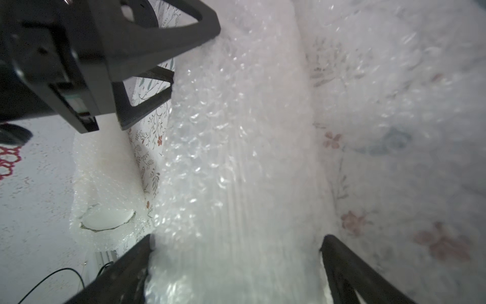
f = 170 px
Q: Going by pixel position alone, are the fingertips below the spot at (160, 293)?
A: no
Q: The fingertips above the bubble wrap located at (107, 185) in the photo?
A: no
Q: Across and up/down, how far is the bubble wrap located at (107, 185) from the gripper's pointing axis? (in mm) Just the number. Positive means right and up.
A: [-201, -70]
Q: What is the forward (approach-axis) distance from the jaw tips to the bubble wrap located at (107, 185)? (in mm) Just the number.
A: 139
